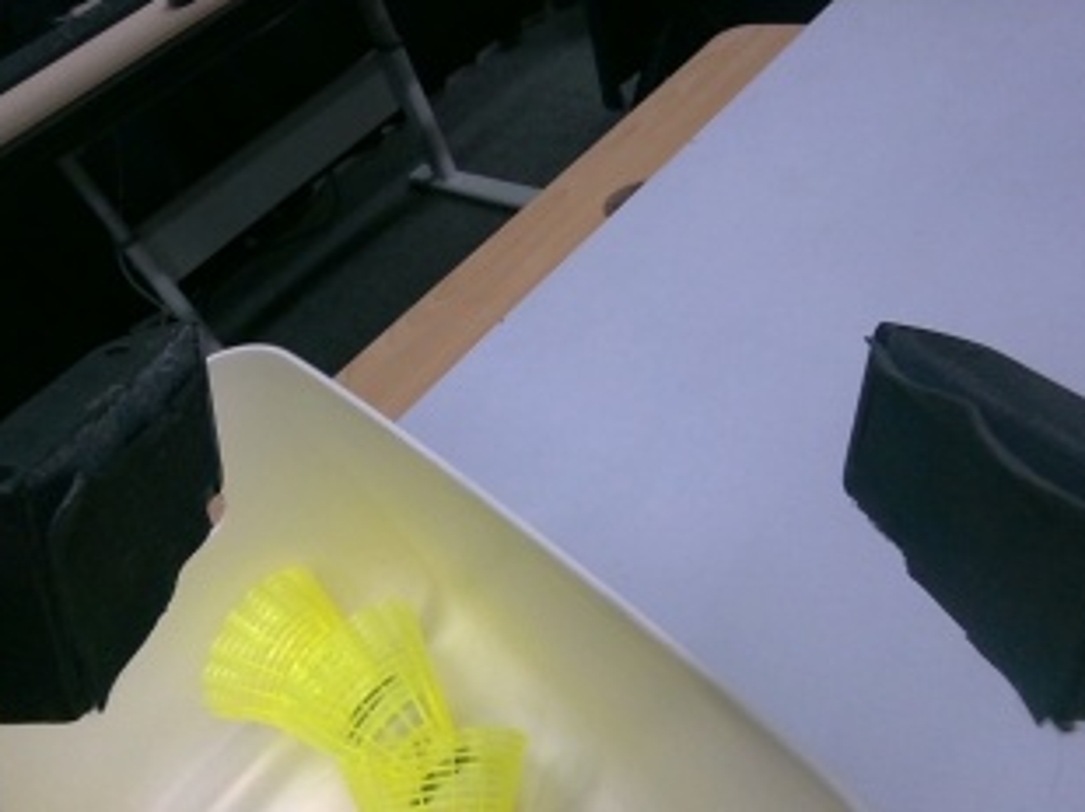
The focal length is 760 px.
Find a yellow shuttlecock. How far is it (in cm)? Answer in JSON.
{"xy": [449, 775], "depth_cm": 25.2}
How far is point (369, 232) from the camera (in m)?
2.01
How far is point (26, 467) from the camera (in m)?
0.07
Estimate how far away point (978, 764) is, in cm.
23.1
